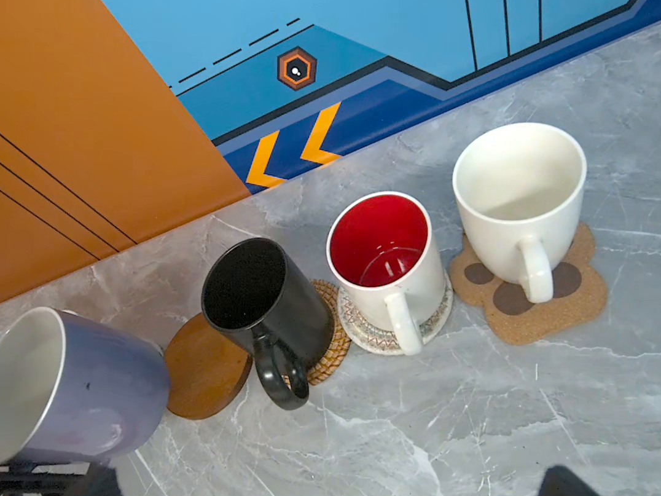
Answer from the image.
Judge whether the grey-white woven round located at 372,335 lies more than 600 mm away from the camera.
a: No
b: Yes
a: No
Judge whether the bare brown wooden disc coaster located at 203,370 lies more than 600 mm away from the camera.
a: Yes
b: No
b: No
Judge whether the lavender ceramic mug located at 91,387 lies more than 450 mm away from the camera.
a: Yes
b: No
b: No
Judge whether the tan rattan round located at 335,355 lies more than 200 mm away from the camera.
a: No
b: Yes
b: Yes
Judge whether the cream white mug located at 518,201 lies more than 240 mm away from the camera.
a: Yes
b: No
a: Yes
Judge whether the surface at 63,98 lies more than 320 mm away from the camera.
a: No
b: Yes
b: Yes
